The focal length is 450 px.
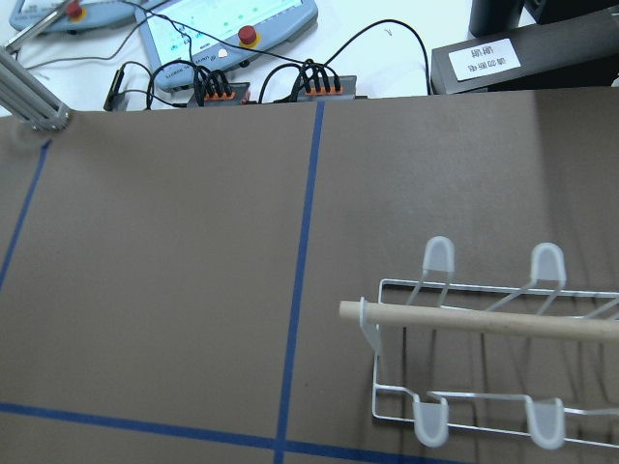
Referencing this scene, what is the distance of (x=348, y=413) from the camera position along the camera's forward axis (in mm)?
426

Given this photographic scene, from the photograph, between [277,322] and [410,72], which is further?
[410,72]

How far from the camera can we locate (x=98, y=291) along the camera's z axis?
0.538m

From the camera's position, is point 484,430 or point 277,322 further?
point 277,322

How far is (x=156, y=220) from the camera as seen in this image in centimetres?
55.7

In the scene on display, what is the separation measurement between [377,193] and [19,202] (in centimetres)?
49.0

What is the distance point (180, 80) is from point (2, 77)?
0.259 meters

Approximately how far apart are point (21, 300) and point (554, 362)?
603 millimetres

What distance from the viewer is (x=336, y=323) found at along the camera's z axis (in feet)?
1.514

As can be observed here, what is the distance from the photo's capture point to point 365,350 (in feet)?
1.460

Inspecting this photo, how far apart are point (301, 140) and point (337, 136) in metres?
0.045

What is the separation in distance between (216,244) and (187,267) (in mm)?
43

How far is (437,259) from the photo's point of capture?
0.308 metres

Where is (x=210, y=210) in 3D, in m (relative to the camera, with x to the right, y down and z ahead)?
(-0.122, -0.025, 0.546)

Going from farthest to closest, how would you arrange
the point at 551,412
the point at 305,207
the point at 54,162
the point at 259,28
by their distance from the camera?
the point at 259,28 → the point at 54,162 → the point at 305,207 → the point at 551,412

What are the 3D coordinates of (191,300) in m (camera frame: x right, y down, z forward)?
(-0.136, 0.079, 0.507)

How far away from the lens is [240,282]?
0.502 metres

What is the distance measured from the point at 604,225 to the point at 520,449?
9.02 inches

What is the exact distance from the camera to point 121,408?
18.80 inches

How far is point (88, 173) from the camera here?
608 mm

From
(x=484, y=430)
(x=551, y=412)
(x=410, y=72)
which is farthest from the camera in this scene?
(x=410, y=72)

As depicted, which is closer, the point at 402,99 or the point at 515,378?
the point at 515,378

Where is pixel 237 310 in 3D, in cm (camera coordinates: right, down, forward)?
(-8.0, 8.8, 49.0)
